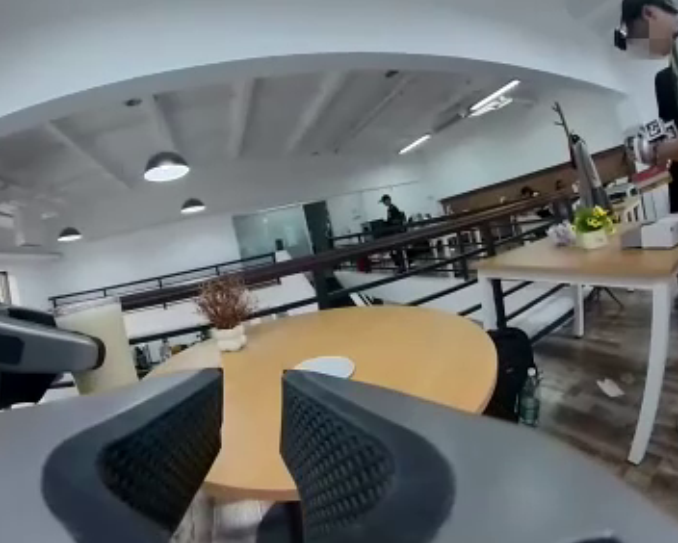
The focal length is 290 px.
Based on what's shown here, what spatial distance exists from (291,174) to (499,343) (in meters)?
6.54

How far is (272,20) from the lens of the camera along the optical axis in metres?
1.39

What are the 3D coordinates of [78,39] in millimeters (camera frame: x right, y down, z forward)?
(-1436, -1363, 920)

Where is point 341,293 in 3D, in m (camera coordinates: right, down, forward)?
(0.018, 0.122, 1.634)

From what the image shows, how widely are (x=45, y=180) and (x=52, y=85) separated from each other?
16.205ft

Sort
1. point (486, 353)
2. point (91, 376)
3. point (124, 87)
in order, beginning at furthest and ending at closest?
point (124, 87) > point (486, 353) > point (91, 376)

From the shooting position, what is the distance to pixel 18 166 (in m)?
2.78

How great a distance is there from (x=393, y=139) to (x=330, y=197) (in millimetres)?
2458

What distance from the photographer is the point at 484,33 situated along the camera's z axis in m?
2.15

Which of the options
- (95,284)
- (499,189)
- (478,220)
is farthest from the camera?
(499,189)

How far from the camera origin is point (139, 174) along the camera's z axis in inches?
206.93

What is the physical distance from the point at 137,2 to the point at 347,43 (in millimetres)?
1383

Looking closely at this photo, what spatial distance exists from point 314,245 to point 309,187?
147.0cm

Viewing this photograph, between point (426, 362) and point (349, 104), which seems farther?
point (349, 104)

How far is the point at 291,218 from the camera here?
706.5 centimetres

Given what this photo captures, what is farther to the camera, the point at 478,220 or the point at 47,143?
the point at 47,143

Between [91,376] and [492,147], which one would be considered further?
[492,147]

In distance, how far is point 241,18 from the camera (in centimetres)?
131.6

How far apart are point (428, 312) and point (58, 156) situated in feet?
18.92

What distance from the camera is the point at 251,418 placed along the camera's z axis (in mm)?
549

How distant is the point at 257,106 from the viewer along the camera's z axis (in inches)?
180.15

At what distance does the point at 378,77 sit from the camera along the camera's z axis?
4527mm

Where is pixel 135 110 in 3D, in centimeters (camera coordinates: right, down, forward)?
(-289.8, -238.8, 318.8)
